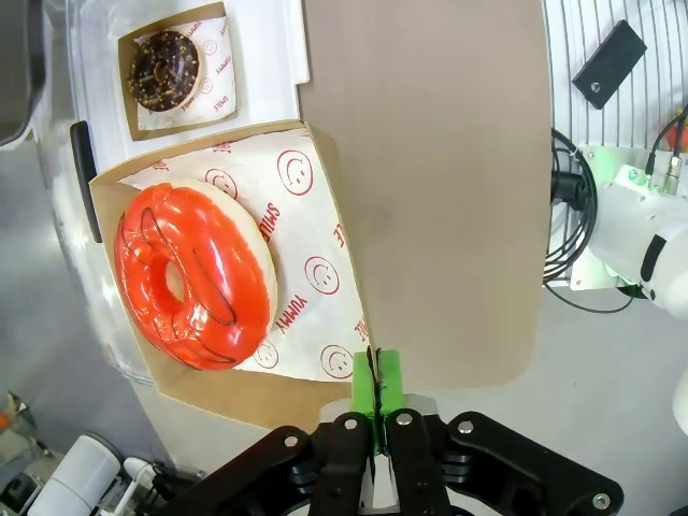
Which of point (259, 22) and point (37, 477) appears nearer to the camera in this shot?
point (259, 22)

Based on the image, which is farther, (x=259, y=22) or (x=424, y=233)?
(x=424, y=233)

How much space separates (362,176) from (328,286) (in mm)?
275

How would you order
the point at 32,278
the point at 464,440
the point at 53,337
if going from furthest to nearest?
the point at 53,337
the point at 32,278
the point at 464,440

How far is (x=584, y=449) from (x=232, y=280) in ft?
6.50

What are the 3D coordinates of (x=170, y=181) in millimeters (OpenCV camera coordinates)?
(-76, -36, 158)

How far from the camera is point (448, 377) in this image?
20.39 inches

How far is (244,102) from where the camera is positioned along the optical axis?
39.0 centimetres

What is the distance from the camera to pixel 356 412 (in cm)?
11.9

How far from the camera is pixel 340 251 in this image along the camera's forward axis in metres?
0.15

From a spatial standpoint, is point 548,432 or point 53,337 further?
point 53,337

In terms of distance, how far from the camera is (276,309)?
0.17m

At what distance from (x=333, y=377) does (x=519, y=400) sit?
143.7 centimetres

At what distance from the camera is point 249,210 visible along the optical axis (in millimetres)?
161

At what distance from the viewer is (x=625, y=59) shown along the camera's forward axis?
1.343 feet

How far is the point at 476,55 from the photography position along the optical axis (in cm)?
34.7

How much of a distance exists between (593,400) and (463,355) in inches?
50.72

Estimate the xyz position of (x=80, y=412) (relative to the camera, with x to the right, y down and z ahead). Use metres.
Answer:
(-1.941, 1.106, 2.273)

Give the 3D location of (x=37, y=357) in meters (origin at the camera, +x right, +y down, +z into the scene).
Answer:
(-2.186, 0.677, 2.120)

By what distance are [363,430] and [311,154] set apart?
0.321 feet

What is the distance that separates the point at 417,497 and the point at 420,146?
0.37 meters

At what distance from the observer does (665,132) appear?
0.42 m

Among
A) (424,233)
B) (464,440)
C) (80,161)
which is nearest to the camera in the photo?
(464,440)
